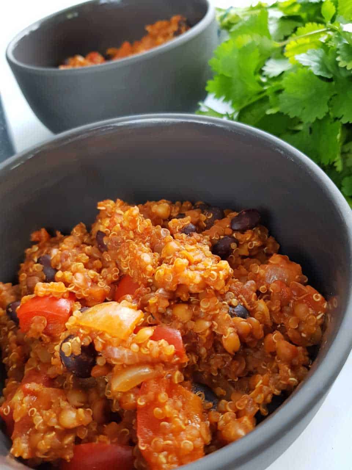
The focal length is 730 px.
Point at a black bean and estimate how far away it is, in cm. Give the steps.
Pixel: (79, 360)
Edges: (62, 342), (91, 371)
Apparent span = sqrt((91 - 62)**2 + (371 - 342)**2) = 41 px
Actual span ~ 1.5 cm
Distance = focal length * actual span / apparent span = 730 * 1.5 / 41 = 26.7 cm
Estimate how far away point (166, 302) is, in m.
0.28
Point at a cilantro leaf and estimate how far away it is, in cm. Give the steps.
Pixel: (235, 72)
Edges: (233, 105), (240, 36)
Apparent span = sqrt((240 - 233)**2 + (105 - 36)**2) = 69 px
Actual span ~ 3.5 cm
Distance = focal length * actual span / apparent span = 730 * 3.5 / 69 = 37.0 cm
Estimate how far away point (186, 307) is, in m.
0.28
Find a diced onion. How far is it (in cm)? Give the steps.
Pixel: (131, 377)
Edges: (111, 384), (155, 369)
Apparent span = sqrt((155 - 111)**2 + (384 - 369)**2) = 46 px
Actual span ~ 1.6 cm
Distance = focal length * actual span / apparent span = 730 * 1.6 / 46 = 25.4 cm
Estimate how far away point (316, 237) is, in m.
0.28
